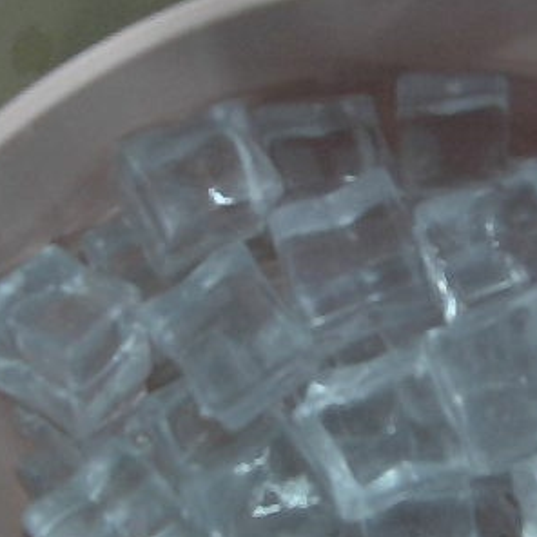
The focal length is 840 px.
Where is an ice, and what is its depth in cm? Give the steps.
Location: (496, 238)
Opposite edges: (479, 187), (520, 286)
Size in pixels = sqrt((520 - 479)^2 + (286 - 187)^2) = 107 px
Physical size: about 1.9 cm
Depth = focal length * physical size / size in pixels = 840 * 1.9 / 107 = 14.9 cm
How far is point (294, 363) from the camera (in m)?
0.150
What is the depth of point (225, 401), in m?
0.151
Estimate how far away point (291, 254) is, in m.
0.149
